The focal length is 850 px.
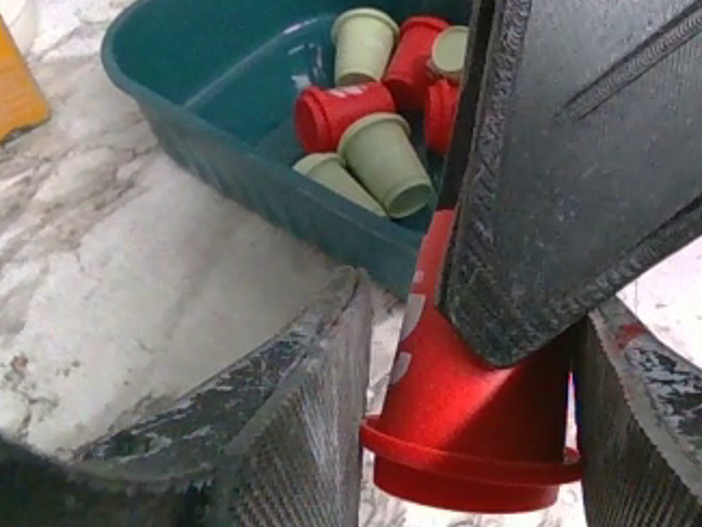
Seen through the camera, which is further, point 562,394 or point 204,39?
point 204,39

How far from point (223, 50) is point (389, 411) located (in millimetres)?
370

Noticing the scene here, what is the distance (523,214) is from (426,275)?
2.5 centimetres

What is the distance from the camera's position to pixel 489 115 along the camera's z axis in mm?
114

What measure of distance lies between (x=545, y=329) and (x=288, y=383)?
0.04 m

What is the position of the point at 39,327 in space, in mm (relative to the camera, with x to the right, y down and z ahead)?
(-131, 26, 390)

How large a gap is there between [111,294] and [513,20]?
315mm

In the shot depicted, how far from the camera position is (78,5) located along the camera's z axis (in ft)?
1.79

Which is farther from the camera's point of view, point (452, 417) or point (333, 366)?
point (452, 417)

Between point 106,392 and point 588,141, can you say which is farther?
point 106,392

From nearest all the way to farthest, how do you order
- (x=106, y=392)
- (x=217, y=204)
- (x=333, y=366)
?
(x=333, y=366) < (x=106, y=392) < (x=217, y=204)

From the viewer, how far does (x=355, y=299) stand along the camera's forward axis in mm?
128

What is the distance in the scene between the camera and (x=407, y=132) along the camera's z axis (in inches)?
15.57

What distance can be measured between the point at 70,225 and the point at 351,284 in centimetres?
31.9

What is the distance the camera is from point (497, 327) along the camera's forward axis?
12.2cm

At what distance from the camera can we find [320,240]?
0.37 metres

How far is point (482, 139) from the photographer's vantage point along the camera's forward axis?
0.378ft

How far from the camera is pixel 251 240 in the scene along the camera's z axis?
1.323ft

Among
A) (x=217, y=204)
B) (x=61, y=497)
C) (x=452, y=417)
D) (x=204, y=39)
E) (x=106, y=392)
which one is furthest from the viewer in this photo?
(x=204, y=39)

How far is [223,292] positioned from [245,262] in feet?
0.06

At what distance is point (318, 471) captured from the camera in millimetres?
93

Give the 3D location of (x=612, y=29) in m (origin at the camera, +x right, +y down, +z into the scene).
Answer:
(0.035, -0.032, 0.109)

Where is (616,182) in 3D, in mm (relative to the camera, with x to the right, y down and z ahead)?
(37, -11, 114)
